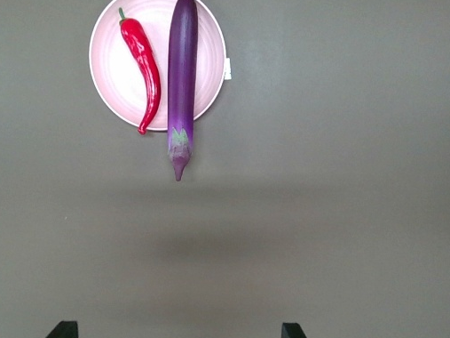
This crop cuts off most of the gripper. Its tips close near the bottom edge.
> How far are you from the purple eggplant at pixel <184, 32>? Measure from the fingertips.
0.411m
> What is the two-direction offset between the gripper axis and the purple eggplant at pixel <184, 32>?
left: 0.016m / up: 0.258m
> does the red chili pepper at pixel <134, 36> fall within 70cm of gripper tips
yes
